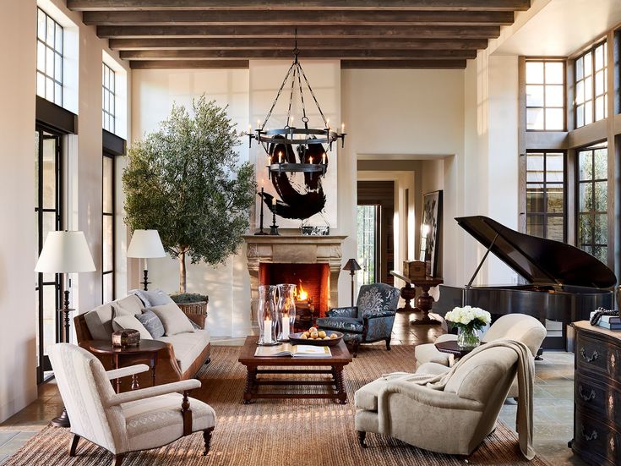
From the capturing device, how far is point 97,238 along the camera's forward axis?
7.59 metres

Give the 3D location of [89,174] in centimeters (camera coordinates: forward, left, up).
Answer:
(727, 254, 67)

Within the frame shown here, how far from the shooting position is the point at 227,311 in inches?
364

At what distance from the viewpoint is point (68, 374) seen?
12.6 feet

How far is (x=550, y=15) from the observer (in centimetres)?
673

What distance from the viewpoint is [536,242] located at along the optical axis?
19.7ft

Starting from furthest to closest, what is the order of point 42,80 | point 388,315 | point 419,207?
1. point 419,207
2. point 388,315
3. point 42,80

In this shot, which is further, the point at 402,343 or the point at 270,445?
the point at 402,343

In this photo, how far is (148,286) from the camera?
925 cm

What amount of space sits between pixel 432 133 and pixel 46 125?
5.46m

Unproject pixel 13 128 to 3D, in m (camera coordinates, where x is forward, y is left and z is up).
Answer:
(5.17, 2.43, 0.86)

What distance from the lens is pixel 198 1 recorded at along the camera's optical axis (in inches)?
265

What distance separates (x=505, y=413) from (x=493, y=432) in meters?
0.62

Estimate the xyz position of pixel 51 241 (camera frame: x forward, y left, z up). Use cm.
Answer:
(473, 194, -6)

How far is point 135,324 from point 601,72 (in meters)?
5.90

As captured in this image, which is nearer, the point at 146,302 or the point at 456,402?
the point at 456,402

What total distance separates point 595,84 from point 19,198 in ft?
21.2

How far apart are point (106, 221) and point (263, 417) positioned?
4.36 meters

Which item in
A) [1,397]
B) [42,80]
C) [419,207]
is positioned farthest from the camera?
[419,207]

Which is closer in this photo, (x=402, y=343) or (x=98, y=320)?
(x=98, y=320)

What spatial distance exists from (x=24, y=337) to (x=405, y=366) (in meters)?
3.91

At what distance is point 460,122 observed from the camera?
942 centimetres

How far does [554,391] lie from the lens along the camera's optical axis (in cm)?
593
